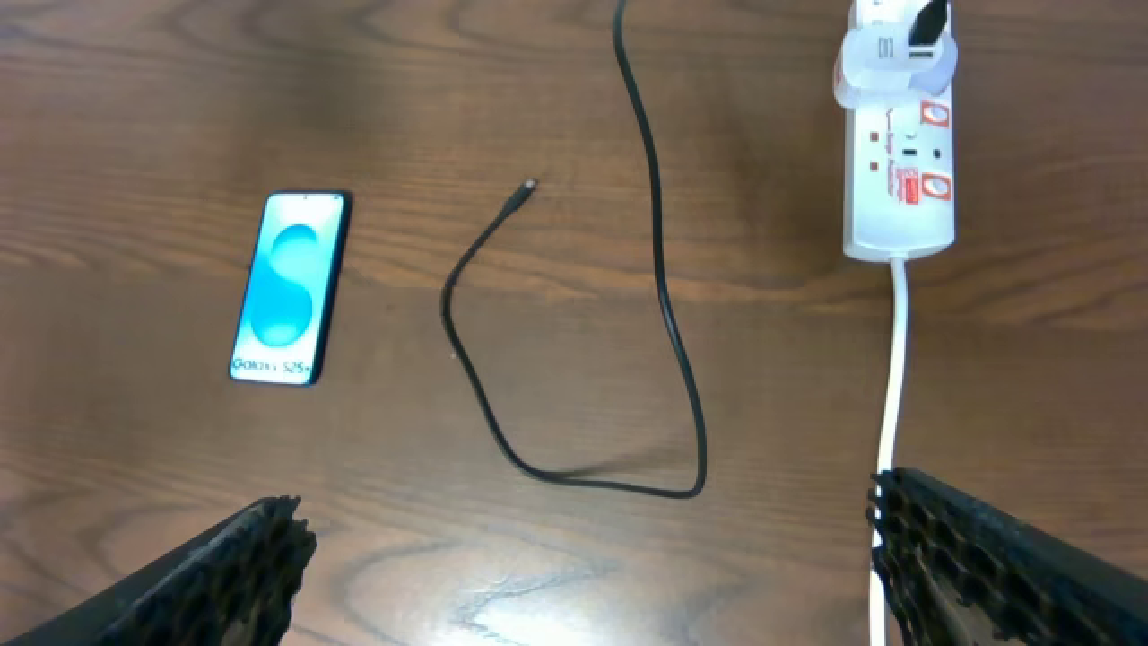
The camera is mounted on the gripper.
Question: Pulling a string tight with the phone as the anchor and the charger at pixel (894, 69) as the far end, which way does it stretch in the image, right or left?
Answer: right

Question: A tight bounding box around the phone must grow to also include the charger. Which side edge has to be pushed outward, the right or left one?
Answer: right

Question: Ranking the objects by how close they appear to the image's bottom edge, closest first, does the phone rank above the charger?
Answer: yes

